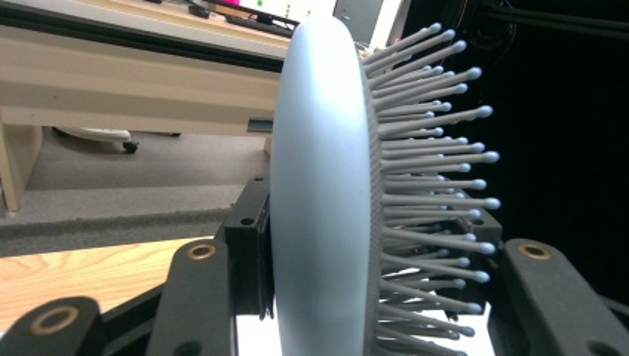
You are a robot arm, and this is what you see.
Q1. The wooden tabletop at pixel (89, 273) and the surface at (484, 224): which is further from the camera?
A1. I'd go with the wooden tabletop at pixel (89, 273).

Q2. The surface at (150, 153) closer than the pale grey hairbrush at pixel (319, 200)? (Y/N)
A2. N

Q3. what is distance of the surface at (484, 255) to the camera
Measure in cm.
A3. About 8.1cm from the camera.

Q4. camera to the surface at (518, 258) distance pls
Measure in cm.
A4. 7.1cm or so.

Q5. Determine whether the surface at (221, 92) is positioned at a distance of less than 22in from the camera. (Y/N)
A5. N

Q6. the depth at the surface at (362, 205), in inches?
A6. 2.6in.

